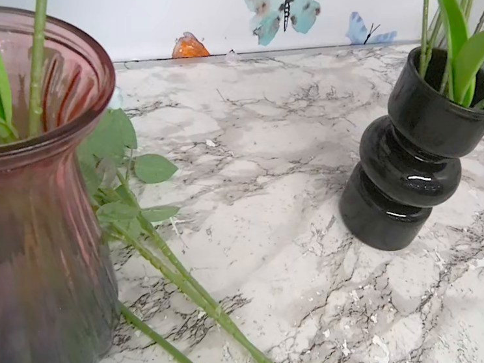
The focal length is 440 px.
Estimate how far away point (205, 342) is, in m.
0.34
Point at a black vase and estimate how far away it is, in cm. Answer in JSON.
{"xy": [408, 173], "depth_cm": 40.2}
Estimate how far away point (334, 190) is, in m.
0.50
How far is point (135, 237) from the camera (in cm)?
36.8
